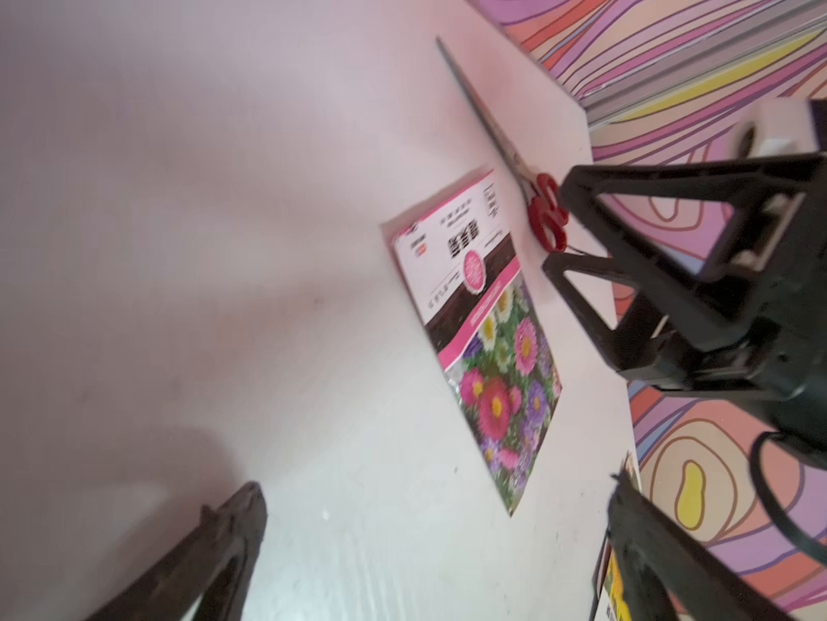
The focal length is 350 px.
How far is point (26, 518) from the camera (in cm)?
7.1
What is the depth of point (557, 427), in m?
0.270
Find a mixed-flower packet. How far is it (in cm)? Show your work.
Location: (455, 253)
Opposite edges: (441, 204), (529, 474)
Span in pixels = √((529 − 441)² + (474 − 204)²) = 284 px
Real span ≈ 17.1 cm
Depth = focal length × real span / span in pixels = 350 × 17.1 / 284 = 21.1 cm
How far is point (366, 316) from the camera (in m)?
0.141
